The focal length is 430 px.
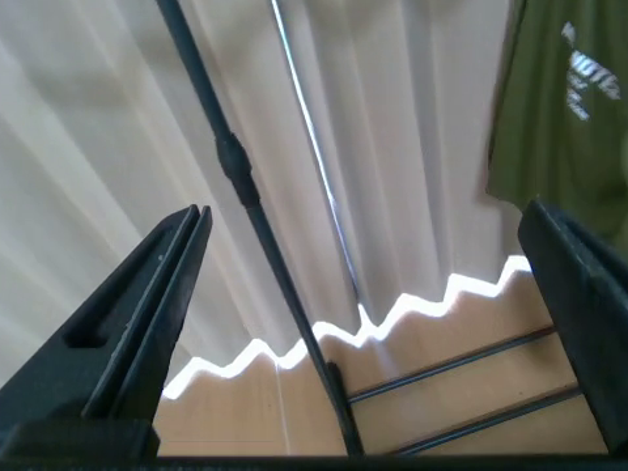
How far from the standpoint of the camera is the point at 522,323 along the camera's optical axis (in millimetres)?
1095

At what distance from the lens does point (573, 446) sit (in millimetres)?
880

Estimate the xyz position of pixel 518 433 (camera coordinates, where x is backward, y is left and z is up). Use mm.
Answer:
(-927, -462, -448)

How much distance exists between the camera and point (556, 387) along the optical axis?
0.968 meters

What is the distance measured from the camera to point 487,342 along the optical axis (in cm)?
108.3

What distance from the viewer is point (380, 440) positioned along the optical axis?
0.989m

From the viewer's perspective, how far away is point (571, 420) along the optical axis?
917mm

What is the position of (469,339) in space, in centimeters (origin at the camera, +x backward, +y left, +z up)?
(-110.0, -41.1, -27.5)

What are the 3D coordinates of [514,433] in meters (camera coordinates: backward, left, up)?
(-0.929, -0.454, -0.448)

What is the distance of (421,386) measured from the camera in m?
1.050

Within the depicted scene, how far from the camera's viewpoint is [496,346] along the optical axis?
3.509 ft

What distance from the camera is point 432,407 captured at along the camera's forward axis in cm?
101.0
